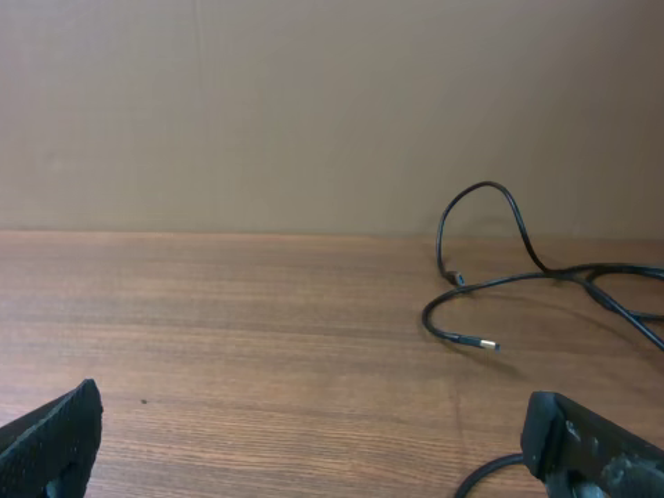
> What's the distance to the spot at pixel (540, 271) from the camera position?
The z-distance from the camera to the spot at pixel (540, 271) is 530 millimetres.
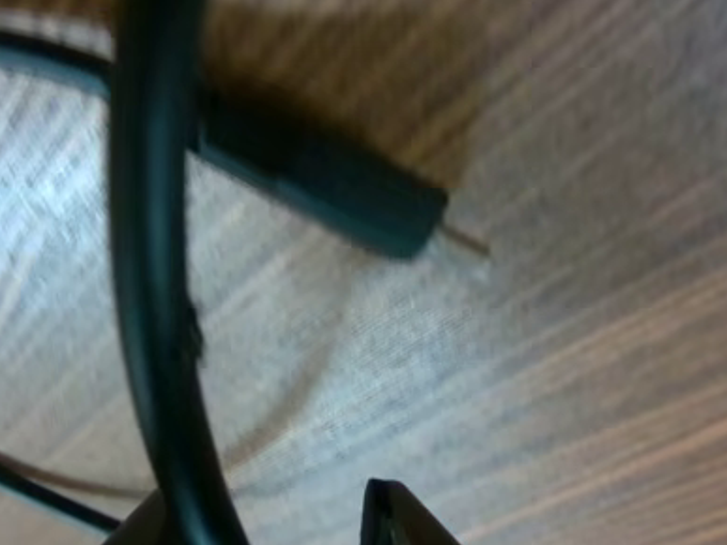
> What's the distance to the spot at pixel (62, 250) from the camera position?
The z-distance from the camera to the spot at pixel (62, 250) is 106 millimetres.
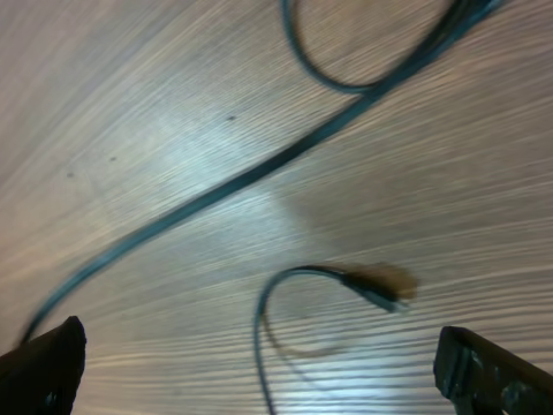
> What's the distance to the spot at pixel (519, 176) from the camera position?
The z-distance from the camera to the spot at pixel (519, 176) is 226 millimetres.
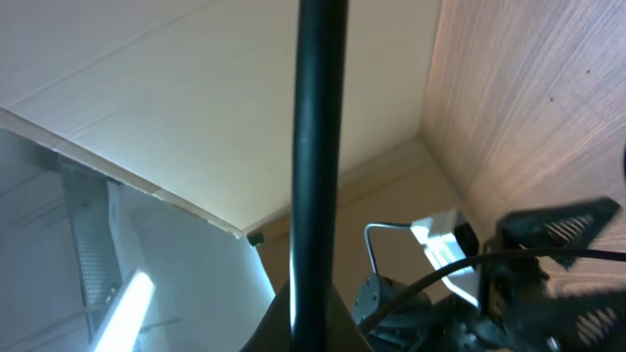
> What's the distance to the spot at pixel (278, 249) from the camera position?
The z-distance from the camera to the spot at pixel (278, 249) is 1200 millimetres.
